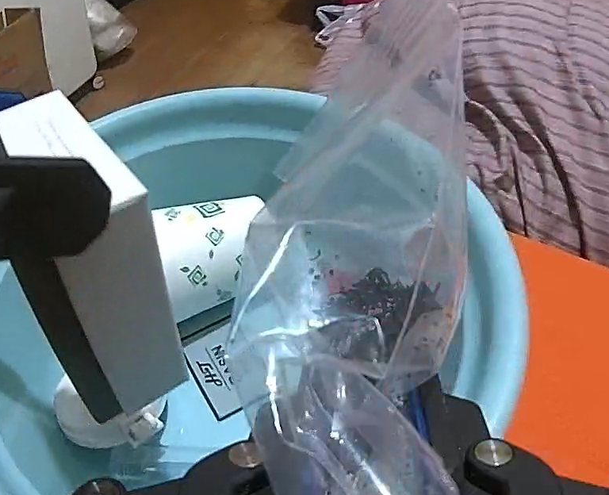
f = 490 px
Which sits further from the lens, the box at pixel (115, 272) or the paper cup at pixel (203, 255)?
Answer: paper cup
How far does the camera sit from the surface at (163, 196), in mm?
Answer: 294
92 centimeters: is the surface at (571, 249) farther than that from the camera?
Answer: no
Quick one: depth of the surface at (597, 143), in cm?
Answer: 42.2
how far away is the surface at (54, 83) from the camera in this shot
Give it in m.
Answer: 1.317
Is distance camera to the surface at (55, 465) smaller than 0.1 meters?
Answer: no
